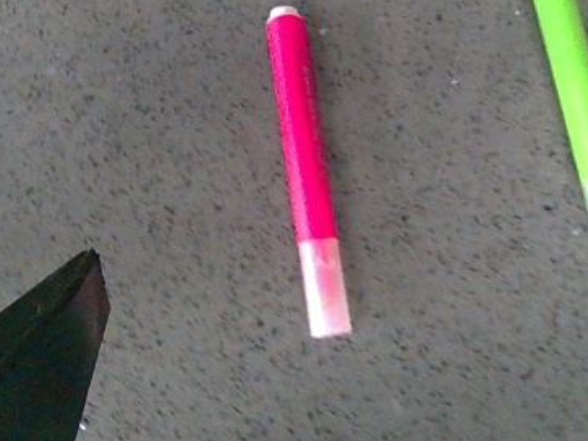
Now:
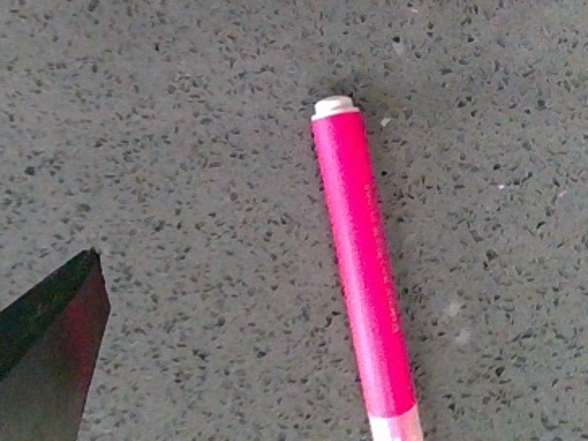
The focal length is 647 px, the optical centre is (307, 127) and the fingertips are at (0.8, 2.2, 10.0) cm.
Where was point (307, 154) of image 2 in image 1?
[264, 55]
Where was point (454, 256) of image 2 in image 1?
[371, 129]
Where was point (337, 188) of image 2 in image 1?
[281, 69]
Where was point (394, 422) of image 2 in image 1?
[316, 244]
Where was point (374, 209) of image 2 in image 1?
[310, 87]
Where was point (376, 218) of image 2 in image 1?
[311, 93]
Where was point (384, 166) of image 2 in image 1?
[321, 62]
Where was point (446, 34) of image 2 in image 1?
out of view
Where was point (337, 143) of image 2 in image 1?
[283, 36]
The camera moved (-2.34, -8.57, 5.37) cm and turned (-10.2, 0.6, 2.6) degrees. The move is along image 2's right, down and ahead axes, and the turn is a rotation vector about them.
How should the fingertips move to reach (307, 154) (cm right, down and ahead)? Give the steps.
Match in image 1: (264, 55)
Lens distortion: small
Corrected for the turn = (264, 55) rotated by (10.2, -0.6, -2.6) degrees = (249, -63)
Disparity in y = -63 - 154 = -217 px
Pixels from centre = -63 - 127 = -190 px
Depth = (focal length * move down - pixels from centre * move ahead) / disparity = (647 * (-8.57) - (-190) * 5.37) / (-217) = (-5544.79 - (-1020.3)) / (-217) = -4524.49 / (-217) = 20.9 cm
Right of the camera = (x - centre x) * depth / focal length = (307 - 307) * 20.9 / 647 = 0.0 cm
Down from the camera = (y - centre y) * depth / focal length = (154 - 127) * 20.9 / 647 = 0.9 cm
Offset = (right, down, depth) - fingertips = (0.0, 0.9, 20.9) - (0.8, 2.2, 10.0) = (-0.8, -1.3, 10.9) cm
If I closed now, would that point be between the fingertips? no
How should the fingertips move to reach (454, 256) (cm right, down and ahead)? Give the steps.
Match in image 1: (371, 129)
Lens distortion: small
Corrected for the turn = (371, 129) rotated by (10.2, -0.6, -2.6) degrees = (362, 10)
Disparity in y = 10 - 256 = -246 px
Pixels from centre = 10 - 127 = -117 px
Depth = (focal length * move down - pixels from centre * move ahead) / disparity = (647 * (-8.57) - (-117) * 5.37) / (-246) = (-5544.79 - (-628.29)) / (-246) = -4916.5 / (-246) = 20.0 cm
Right of the camera = (x - centre x) * depth / focal length = (454 - 307) * 20.0 / 647 = 4.5 cm
Down from the camera = (y - centre y) * depth / focal length = (256 - 127) * 20.0 / 647 = 4.0 cm
Offset = (right, down, depth) - fingertips = (4.5, 4.0, 20.0) - (0.8, 2.2, 10.0) = (3.7, 1.8, 10.0) cm
If I closed now, would that point be between the fingertips? no
